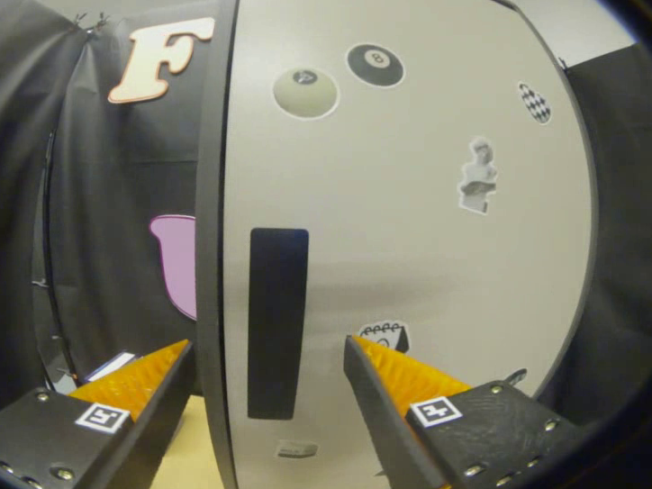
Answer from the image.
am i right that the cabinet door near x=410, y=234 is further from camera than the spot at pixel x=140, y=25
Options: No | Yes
No
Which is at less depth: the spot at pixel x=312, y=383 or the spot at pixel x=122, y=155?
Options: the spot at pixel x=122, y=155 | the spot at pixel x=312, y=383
the spot at pixel x=312, y=383
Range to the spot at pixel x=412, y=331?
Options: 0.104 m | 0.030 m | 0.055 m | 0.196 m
0.196 m
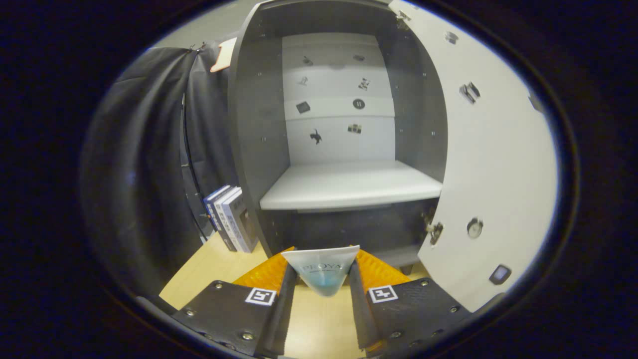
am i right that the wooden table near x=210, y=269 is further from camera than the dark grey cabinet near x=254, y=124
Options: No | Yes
Yes
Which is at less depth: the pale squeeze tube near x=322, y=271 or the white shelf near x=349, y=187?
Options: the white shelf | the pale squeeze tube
the pale squeeze tube
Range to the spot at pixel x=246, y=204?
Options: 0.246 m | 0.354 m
0.246 m
